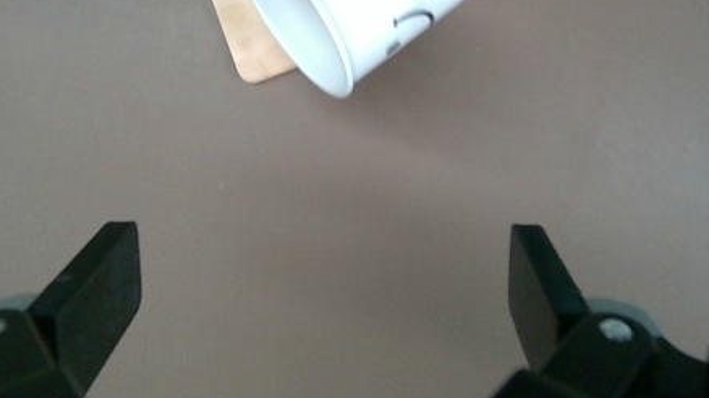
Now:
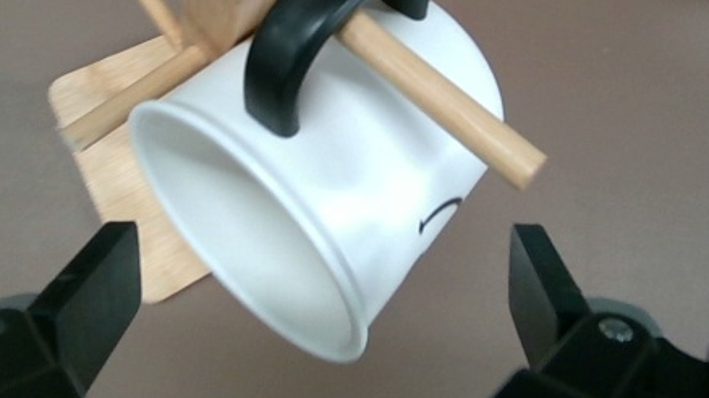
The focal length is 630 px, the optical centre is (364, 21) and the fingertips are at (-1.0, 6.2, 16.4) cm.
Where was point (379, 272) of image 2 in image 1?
[362, 44]
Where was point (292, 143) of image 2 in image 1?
out of view
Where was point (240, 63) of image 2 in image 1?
out of view
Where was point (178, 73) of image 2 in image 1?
out of view
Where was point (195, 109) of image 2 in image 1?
out of view
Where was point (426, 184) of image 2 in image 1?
out of view
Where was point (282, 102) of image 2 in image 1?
out of view
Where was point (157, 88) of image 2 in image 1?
out of view
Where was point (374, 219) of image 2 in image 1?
[362, 12]
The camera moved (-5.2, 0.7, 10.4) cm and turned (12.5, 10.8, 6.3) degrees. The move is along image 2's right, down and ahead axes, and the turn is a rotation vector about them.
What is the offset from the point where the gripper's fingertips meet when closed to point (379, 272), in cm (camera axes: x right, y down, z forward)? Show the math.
Match in image 1: (362, 44)
Lens distortion: small
Corrected for the turn = (362, 44) rotated by (-12.5, -10.8, -6.3) degrees = (250, 194)
Parallax in x = 250 - 379 = -129 px
Pixels from centre = 250 - 364 = -114 px
Depth = (focal length * move right - pixels from centre * move ahead) / parallax = (630 * (-5.2) - (-114) * 10.4) / (-129) = (-3276 - (-1185.6)) / (-129) = -2090.4 / (-129) = 16.2 cm
Right of the camera = (x - centre x) * depth / focal length = (379 - 364) * 16.2 / 630 = 0.4 cm
Down from the camera = (y - centre y) * depth / focal length = (272 - 21) * 16.2 / 630 = 6.5 cm
From the fingertips = (right, down, depth) - fingertips = (0.4, 6.5, 16.2) - (-1.0, 6.2, 16.4) = (1.4, 0.3, -0.2) cm
Between the fingers? yes
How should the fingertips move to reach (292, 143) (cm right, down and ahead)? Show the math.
Match in image 1: out of view, so can't triangulate
Depth by eye: about 15.7 cm
Right of the camera = (x - centre x) * depth / focal length = (292 - 364) * 15.7 / 630 = -1.8 cm
Down from the camera = (y - centre y) * depth / focal length = (143 - 21) * 15.7 / 630 = 3.0 cm
From the fingertips = (right, down, depth) - fingertips = (-1.8, 3.0, 15.7) - (-1.0, 6.2, 16.4) = (-0.8, -3.2, -0.7) cm
Between the fingers? no
